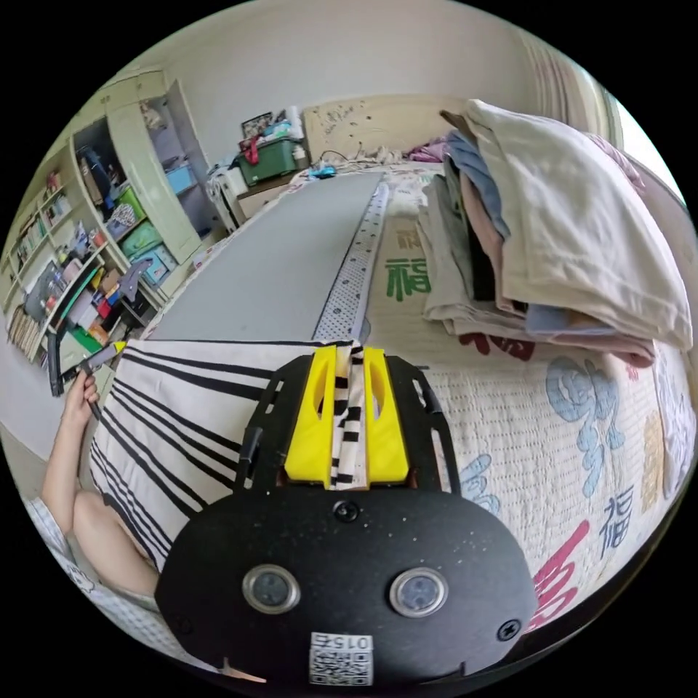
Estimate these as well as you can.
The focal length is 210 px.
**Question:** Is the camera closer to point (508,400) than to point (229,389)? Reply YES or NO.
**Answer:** YES

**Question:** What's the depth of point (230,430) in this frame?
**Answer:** ~0.214 m

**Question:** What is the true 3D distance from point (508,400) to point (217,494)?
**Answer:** ~0.359 m

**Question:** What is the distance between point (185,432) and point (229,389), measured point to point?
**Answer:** ~0.096 m

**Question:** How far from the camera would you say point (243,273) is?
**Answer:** ~0.460 m

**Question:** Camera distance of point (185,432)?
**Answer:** ~0.217 m

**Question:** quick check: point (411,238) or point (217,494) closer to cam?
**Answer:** point (217,494)

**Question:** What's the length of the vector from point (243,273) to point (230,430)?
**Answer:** ~0.403 m

